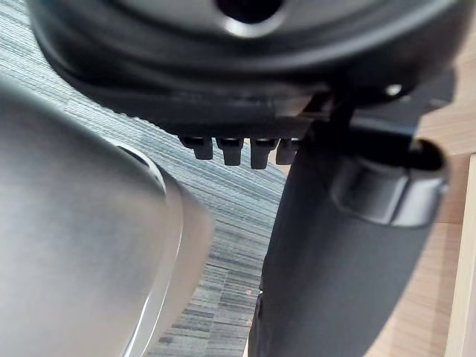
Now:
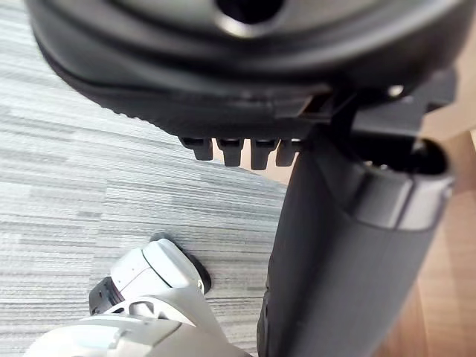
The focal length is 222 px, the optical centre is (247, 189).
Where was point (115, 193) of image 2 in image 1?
[78, 107]
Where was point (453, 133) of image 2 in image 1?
[459, 150]
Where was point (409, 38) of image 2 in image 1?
on the gripper
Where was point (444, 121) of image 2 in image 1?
[456, 133]
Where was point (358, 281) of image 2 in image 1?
moved
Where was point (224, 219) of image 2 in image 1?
[195, 175]
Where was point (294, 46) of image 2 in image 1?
on the gripper
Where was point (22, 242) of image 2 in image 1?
out of view
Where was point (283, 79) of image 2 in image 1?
on the gripper
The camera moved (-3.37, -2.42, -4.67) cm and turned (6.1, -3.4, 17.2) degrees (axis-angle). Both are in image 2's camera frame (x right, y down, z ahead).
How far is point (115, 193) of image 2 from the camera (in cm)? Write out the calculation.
Match in image 1: (78, 107)
Lens distortion: small
With the camera's turn undone = (78, 107) rotated by (-6.1, 3.4, -17.2) degrees = (89, 183)
Parallax in x = 89 - 115 = -26 px
Pixels from centre = 89 - 247 = -158 px
Depth = (focal length * move right - pixels from centre * move ahead) / parallax = (222 * (-3.37) - (-158) * (-4.67)) / (-26) = (-748.14 - 737.86) / (-26) = -1486 / (-26) = 57.2 cm
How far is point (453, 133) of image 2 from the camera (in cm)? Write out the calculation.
Match in image 1: (459, 150)
Lens distortion: small
With the camera's turn undone = (459, 150) rotated by (-6.1, 3.4, -17.2) degrees = (460, 108)
Parallax in y = 108 - 133 = -25 px
Pixels from centre = 108 - 189 = -81 px
Depth = (focal length * move down - pixels from centre * move ahead) / parallax = (222 * (-2.42) - (-81) * (-4.67)) / (-25) = (-537.24 - 378.27) / (-25) = -915.51 / (-25) = 36.6 cm
